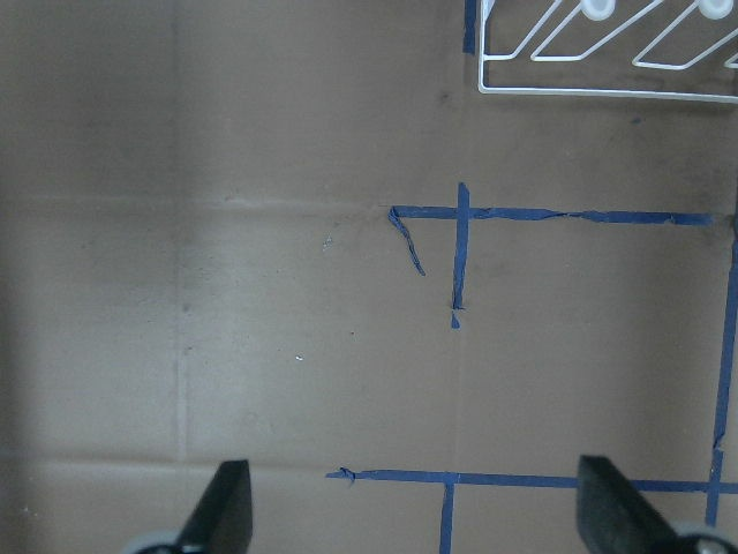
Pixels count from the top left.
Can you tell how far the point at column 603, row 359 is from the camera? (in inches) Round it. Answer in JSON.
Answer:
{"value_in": 19}
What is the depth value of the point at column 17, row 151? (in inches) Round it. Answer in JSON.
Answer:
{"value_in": 19}
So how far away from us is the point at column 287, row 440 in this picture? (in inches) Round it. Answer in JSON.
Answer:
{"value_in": 19}
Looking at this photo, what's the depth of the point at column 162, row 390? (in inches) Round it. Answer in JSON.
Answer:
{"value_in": 19}
